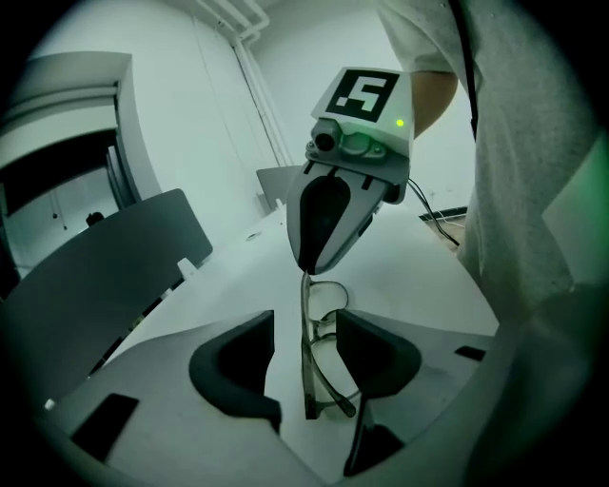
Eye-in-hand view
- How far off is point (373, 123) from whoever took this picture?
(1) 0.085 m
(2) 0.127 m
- 1
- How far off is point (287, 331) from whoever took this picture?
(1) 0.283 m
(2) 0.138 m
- 2
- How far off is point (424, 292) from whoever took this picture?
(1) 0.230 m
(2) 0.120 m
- 2
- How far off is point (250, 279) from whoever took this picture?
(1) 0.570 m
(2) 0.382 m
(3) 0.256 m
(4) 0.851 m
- 3
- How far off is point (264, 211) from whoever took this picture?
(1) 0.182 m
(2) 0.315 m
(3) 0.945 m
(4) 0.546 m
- 3
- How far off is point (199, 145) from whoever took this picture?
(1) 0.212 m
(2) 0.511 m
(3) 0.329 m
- 2
